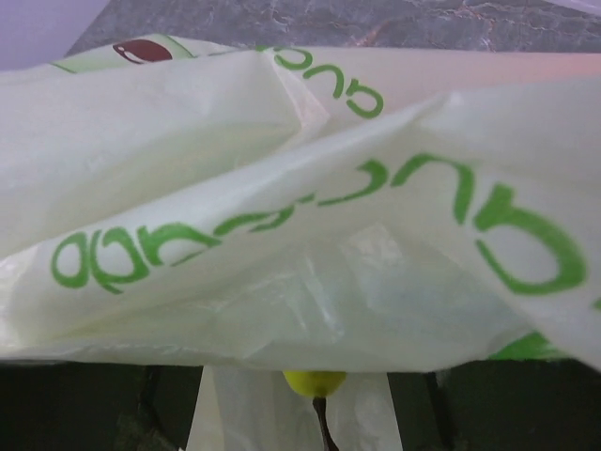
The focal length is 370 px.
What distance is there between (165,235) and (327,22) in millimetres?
268

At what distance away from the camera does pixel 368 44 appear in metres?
0.258

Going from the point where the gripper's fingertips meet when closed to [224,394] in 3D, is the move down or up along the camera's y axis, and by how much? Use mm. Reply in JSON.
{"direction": "down", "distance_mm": 80}

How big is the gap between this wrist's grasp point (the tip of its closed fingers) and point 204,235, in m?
0.083

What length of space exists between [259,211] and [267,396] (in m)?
0.170

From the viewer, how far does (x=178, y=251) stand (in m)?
0.069

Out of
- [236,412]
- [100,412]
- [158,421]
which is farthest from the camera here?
[236,412]

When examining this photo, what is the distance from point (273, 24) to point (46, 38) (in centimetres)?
36.3

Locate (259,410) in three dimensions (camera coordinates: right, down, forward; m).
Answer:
(-0.022, 0.104, 0.208)

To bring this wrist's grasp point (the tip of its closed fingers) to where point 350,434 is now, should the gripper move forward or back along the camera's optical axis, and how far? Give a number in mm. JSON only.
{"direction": "forward", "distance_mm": 36}

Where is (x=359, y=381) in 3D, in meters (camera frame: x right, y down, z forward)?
(0.032, 0.081, 0.191)

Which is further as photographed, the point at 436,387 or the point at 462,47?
the point at 462,47

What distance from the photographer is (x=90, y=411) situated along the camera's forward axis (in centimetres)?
6.0

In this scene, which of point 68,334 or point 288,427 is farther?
point 288,427

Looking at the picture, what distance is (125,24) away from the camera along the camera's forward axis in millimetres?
399

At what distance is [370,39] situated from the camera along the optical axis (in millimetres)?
259

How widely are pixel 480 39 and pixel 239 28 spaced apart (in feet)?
0.649

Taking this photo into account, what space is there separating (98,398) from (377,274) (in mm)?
55

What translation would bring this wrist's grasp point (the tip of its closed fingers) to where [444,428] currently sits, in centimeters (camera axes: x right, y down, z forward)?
(3.3, 2.3, -7.1)

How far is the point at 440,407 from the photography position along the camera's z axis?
8.0 centimetres

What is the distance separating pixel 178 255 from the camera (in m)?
0.070

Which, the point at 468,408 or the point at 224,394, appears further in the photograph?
the point at 224,394

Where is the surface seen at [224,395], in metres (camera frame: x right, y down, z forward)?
(-0.044, 0.101, 0.218)

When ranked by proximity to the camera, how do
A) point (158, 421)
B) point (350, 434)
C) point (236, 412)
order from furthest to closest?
1. point (236, 412)
2. point (350, 434)
3. point (158, 421)

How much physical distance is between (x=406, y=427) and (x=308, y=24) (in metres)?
0.285

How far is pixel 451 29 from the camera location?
0.236 m

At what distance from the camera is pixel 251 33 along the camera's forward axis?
0.312m
